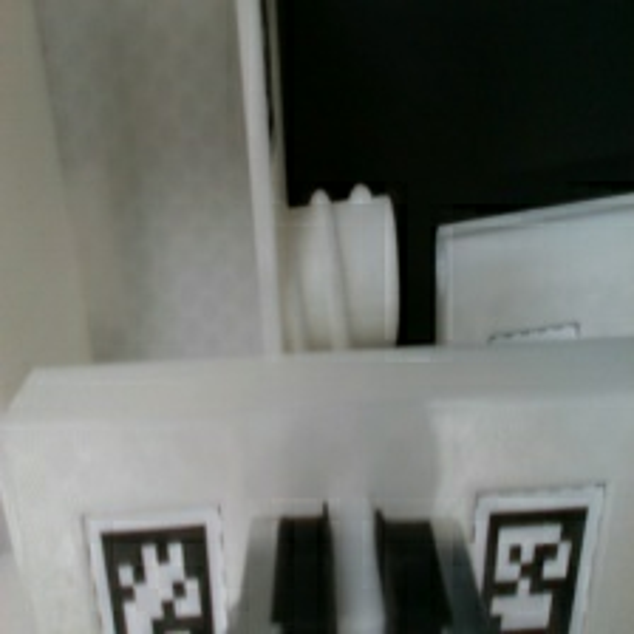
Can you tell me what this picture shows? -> A close-up, slightly blurry view shows a pale block with black-and-white square markers and dark gripper fingers in front of it, with a white threaded cylindrical piece and other pale surfaces behind, against a black area.
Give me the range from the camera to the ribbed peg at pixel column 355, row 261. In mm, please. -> 97 mm
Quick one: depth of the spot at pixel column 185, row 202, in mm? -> 129 mm
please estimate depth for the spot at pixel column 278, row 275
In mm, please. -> 90 mm
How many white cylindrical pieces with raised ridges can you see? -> There is one white ridged cylindrical piece.
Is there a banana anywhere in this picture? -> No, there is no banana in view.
